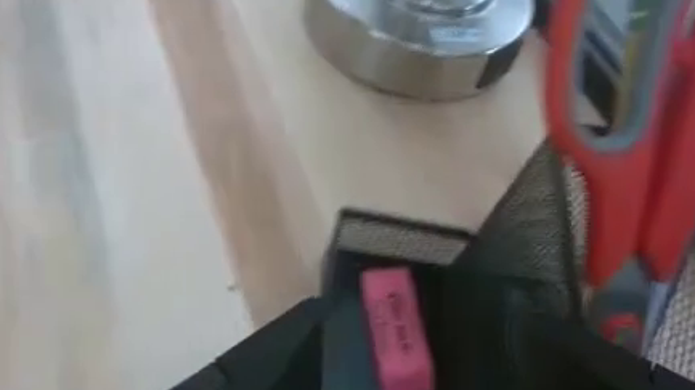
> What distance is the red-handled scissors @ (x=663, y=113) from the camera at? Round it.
5 in from the camera.
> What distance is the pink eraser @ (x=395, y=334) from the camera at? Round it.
8 in from the camera.
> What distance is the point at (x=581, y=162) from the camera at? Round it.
5 in from the camera.
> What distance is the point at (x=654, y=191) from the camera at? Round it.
5 in from the camera.
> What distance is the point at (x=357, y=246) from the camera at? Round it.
8 in from the camera.
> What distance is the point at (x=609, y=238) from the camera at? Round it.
5 in from the camera.
